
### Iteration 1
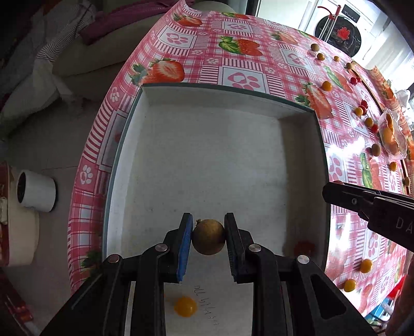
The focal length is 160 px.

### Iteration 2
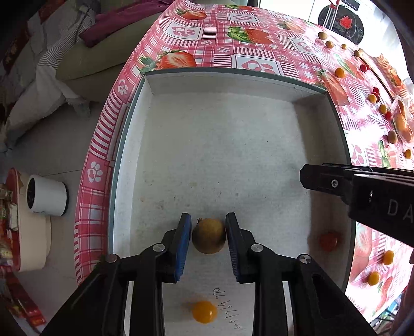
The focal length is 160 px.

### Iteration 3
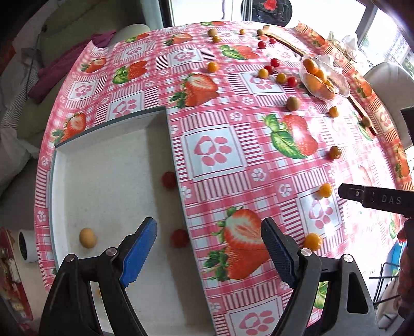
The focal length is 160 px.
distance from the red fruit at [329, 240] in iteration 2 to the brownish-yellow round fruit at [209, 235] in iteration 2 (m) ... 0.119
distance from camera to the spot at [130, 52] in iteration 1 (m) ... 0.491
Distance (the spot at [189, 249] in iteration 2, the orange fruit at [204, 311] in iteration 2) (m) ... 0.058
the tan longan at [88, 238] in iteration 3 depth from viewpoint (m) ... 0.143
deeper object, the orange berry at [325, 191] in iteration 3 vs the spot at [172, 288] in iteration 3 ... orange berry at [325, 191] in iteration 3
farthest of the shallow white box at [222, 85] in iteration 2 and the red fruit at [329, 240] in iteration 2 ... shallow white box
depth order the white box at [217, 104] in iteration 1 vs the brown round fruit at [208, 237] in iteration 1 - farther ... white box
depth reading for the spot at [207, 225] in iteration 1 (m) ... 0.109
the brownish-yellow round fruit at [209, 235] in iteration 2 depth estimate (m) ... 0.105
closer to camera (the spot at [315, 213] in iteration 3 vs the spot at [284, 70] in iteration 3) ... spot at [315, 213] in iteration 3
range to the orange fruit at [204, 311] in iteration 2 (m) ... 0.097
